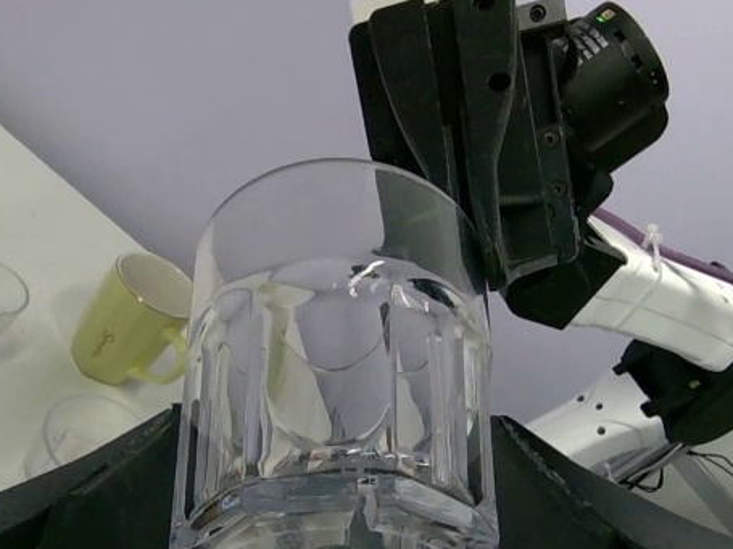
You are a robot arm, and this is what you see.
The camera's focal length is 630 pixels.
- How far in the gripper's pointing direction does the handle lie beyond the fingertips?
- Roughly 28.6 cm.
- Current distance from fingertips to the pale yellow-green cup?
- Roughly 43.5 cm.
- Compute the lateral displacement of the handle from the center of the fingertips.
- Left by 16.8 cm.
